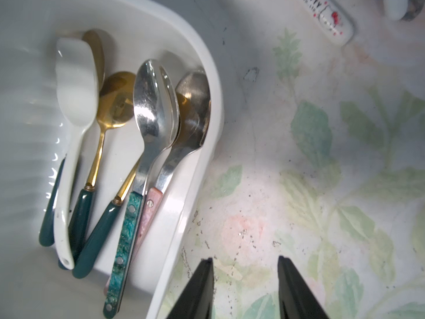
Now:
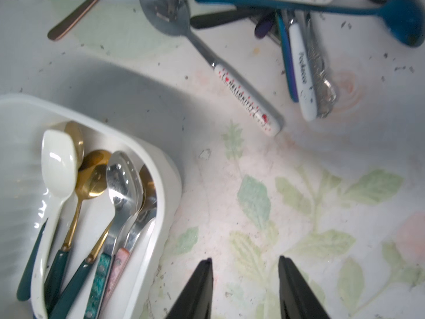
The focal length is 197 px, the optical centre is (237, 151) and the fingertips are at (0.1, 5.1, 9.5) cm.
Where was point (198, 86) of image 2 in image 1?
out of view
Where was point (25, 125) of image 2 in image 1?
[36, 31]
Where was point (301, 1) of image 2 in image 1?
out of view
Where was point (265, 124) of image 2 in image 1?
[335, 27]
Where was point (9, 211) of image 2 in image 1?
[21, 143]
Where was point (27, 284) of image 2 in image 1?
[50, 228]
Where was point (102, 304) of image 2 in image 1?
[133, 250]
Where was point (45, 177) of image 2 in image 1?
[61, 102]
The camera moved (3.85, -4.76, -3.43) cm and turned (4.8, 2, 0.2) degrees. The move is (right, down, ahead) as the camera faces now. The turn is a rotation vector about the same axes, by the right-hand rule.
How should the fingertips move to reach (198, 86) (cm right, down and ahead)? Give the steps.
Same point in image 1: out of view, so can't triangulate
Estimated depth ≈ 19.8 cm
Right of the camera ≈ -3.9 cm
Down from the camera ≈ -6.1 cm
Offset = (right, down, depth) - fingertips = (-3.9, -6.1, 19.8) - (0.1, 5.1, 9.5) = (-4.0, -11.2, 10.3) cm
Would closing now pinch that exact spot? no
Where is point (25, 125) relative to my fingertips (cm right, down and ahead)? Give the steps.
Same point in image 1: (36, 31)
Lens distortion: small
With the camera's turn undone = (36, 31) rotated by (-4.8, -2, -0.2) degrees = (31, 49)
Disparity in y = 49 - 125 = -76 px
Pixels from centre = 49 - 151 = -102 px
Depth = (focal length * move down - pixels from centre * move ahead) / disparity = (197 * (-4.76) - (-102) * (-3.43)) / (-76) = (-937.72 - 349.86) / (-76) = -1287.58 / (-76) = 16.9 cm
Right of the camera ≈ -18.3 cm
Down from the camera ≈ -2.1 cm
Offset = (right, down, depth) - fingertips = (-18.3, -2.1, 16.9) - (0.1, 5.1, 9.5) = (-18.4, -7.2, 7.4) cm
Would closing now pinch that exact spot? no
